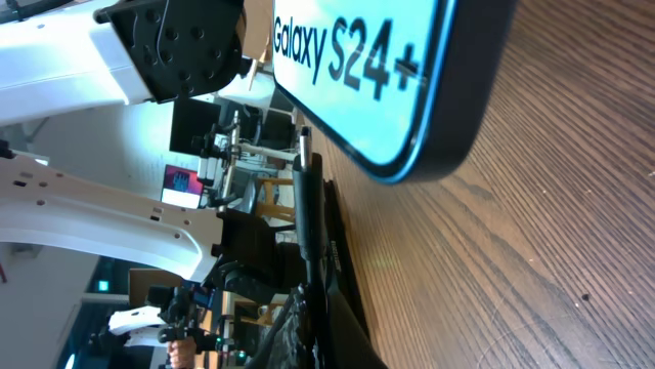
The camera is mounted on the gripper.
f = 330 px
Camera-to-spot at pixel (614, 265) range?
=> 6.3 inches
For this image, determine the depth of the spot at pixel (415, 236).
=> 12.0 inches
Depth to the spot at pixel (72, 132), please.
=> 119.3 inches
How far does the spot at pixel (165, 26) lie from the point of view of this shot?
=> 7.1 inches
